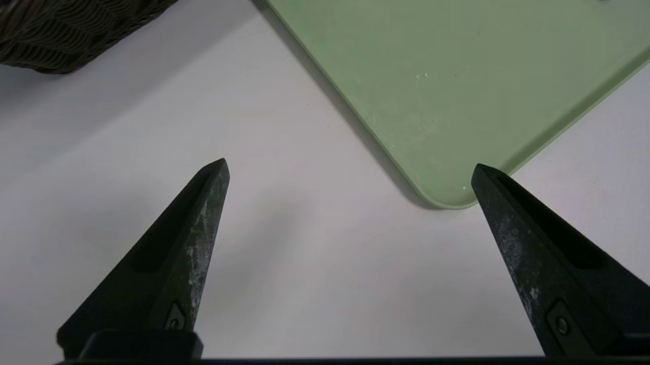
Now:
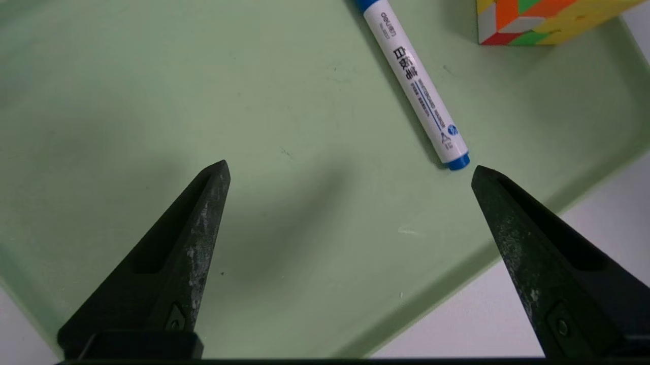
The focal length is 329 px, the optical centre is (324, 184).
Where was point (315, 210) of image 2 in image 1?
[513, 34]
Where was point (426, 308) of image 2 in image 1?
[606, 99]
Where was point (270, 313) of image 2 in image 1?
[491, 105]
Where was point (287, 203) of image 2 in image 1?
[494, 29]
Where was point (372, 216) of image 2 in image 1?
[554, 37]
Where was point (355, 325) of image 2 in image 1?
[553, 114]
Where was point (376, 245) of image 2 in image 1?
[559, 57]
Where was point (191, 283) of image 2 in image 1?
on the gripper
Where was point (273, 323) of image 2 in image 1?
[494, 112]
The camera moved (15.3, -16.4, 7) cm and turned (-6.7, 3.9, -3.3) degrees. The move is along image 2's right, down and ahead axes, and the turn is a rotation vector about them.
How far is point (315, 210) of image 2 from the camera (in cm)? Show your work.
In image 1: (513, 34)
Lens distortion: small
Corrected for the turn = (513, 34) rotated by (6.7, -3.9, 3.3) degrees = (504, 3)
Parallax in y = 3 - 210 = -207 px
Pixels from centre = 3 - 184 = -181 px
Depth = (focal length × move down - pixels from centre × move ahead) / parallax = (329 × (-16.4) - (-181) × 7) / (-207) = (-5395.6 - (-1267)) / (-207) = -4128.6 / (-207) = 19.9 cm
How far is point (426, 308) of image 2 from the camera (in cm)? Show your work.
In image 1: (606, 99)
Lens distortion: small
Corrected for the turn = (606, 99) rotated by (6.7, -3.9, 3.3) degrees = (583, 78)
Parallax in y = 78 - 308 = -230 px
Pixels from centre = 78 - 184 = -106 px
Depth = (focal length × move down - pixels from centre × move ahead) / parallax = (329 × (-16.4) - (-106) × 7) / (-230) = (-5395.6 - (-742)) / (-230) = -4653.6 / (-230) = 20.2 cm
